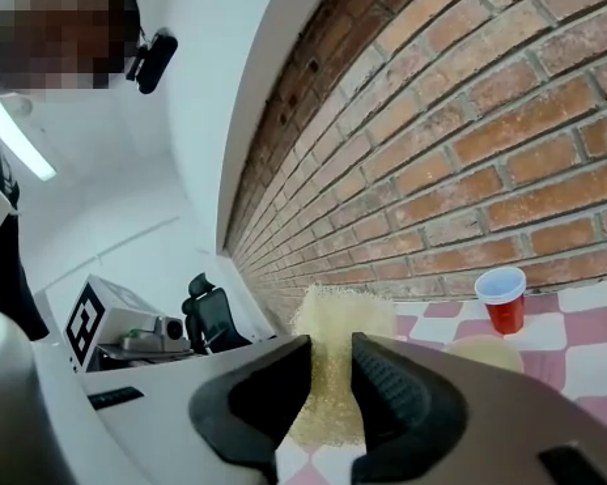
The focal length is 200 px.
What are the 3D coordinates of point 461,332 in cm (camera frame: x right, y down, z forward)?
(27.2, 16.4, 26.8)

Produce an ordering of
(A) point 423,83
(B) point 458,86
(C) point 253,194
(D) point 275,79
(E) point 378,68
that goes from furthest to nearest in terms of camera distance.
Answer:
(C) point 253,194
(D) point 275,79
(E) point 378,68
(A) point 423,83
(B) point 458,86

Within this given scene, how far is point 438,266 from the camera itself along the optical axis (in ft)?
1.181

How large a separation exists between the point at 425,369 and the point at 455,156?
0.341m

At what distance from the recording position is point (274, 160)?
71.6cm

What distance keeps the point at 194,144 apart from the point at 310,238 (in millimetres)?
1010

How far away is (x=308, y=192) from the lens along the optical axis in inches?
24.96

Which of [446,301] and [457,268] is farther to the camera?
[446,301]

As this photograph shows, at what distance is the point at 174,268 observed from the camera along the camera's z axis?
2.587 metres

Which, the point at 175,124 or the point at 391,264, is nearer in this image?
the point at 391,264

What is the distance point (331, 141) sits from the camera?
1.508ft

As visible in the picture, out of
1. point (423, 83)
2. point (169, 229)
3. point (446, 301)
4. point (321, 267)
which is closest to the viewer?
point (423, 83)

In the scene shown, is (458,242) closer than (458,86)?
No

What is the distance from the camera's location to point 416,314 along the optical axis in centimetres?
39.7

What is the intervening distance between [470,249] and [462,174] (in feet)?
0.460

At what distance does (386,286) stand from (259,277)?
138.5 cm

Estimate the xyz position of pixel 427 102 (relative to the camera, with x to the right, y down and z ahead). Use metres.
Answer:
(0.201, -0.237, 0.249)

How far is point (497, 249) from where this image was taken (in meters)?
0.248

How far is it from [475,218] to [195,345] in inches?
90.48

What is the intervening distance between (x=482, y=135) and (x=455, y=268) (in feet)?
0.840

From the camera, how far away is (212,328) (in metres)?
1.772

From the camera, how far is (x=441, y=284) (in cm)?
37.1

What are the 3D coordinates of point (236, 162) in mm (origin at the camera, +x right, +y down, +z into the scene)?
(-294, -338, 805)
